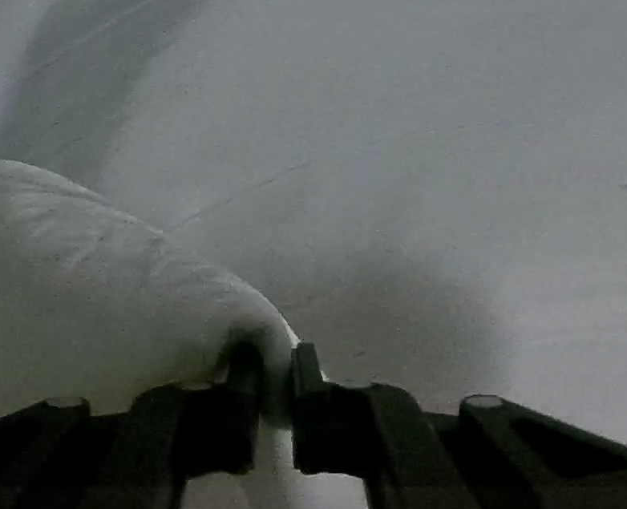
Query: Tell me how far into the scene the spot at pixel [612, 71] sits, measured from the camera. Report lengths in m. Just the number.
Result: 0.531
Query: How long would a straight line from the spot at pixel [271, 143] to the spot at pixel [622, 32] be? Report lengths in m. Just the number.
Result: 0.382
Query: Now find how far the spot at pixel [114, 87] is from the spot at pixel [571, 65]. Report lengths in m. Just the number.
Result: 0.446
Query: What's the camera depth reading for the spot at pixel [271, 143]? Report lengths in m. Just the number.
Result: 0.530
Query: How far away does the spot at pixel [451, 154] sit from the point where this was shot? Report lengths in m. Just the number.
Result: 0.541
Query: How much distance lies between the spot at pixel [267, 116] and the spot at pixel [612, 71], point to point? Report lengths in m. Just the number.
Result: 0.354
